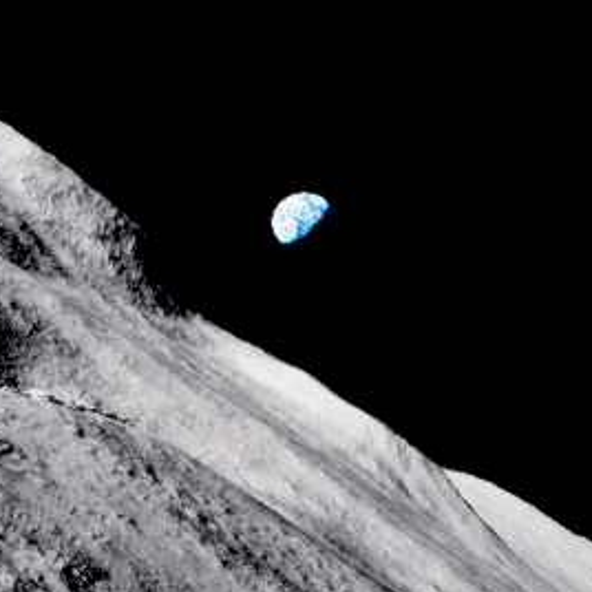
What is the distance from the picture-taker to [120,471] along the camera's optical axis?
37.9 metres

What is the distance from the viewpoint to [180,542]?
101ft

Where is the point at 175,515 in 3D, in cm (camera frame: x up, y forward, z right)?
(-1112, 3503, -578)

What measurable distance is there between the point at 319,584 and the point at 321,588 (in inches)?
29.9

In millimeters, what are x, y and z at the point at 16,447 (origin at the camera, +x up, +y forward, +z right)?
(-6813, 31814, -11498)

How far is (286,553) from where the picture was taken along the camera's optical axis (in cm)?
4056

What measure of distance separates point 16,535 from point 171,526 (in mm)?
11605

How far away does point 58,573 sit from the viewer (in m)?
20.2

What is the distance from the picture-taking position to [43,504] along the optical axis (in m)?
26.2

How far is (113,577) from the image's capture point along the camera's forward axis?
22363mm

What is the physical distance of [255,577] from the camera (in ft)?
104

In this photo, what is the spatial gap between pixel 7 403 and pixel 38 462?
9.33m

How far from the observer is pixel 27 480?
92.0ft

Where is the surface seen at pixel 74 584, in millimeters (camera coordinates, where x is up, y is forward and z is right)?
(-8165, 19860, -6047)

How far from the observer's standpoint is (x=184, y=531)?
3302 cm
